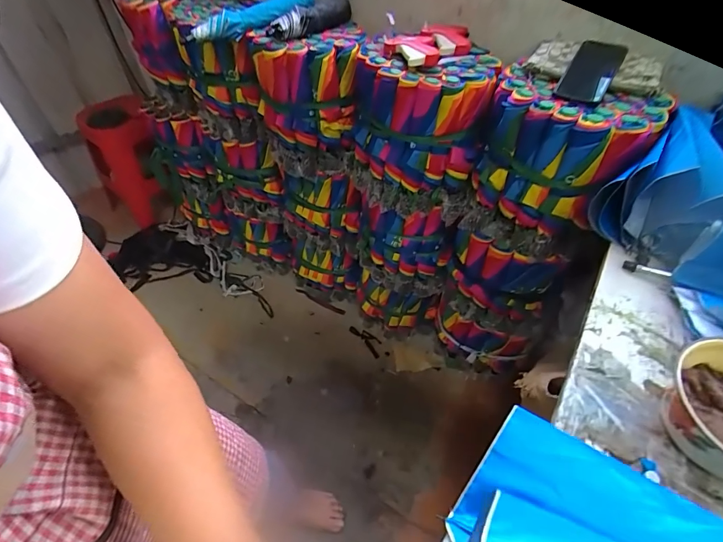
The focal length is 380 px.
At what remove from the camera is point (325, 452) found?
3.638 feet

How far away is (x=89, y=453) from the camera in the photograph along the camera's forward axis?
0.287 m

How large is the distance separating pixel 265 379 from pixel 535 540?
1.132 meters

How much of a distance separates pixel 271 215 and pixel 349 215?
1.178 feet

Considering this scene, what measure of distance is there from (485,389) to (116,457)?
1099 mm

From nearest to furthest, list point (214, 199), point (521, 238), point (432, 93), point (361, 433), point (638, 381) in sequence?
point (638, 381) < point (432, 93) < point (521, 238) < point (361, 433) < point (214, 199)

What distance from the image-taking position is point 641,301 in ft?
1.725

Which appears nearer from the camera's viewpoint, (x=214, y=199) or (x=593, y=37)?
(x=593, y=37)

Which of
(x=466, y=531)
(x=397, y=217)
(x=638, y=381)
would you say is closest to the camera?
(x=466, y=531)

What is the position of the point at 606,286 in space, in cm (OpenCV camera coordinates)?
(34.8, 2.2, 54.1)

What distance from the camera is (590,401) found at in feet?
1.426

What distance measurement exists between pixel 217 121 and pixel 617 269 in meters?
1.088

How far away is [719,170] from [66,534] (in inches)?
30.17

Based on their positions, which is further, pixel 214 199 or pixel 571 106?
pixel 214 199

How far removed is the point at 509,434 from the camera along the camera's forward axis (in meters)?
0.349

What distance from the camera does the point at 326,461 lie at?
3.581ft

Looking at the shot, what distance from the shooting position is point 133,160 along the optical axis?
159.1cm

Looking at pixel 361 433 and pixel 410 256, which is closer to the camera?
pixel 410 256

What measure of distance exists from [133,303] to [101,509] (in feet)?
0.485

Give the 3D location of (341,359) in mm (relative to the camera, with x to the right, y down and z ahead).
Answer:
(-69, 306, 1318)

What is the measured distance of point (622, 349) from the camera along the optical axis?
477 mm

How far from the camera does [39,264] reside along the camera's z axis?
0.198m

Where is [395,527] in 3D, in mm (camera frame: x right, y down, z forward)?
(88, 669, 992)
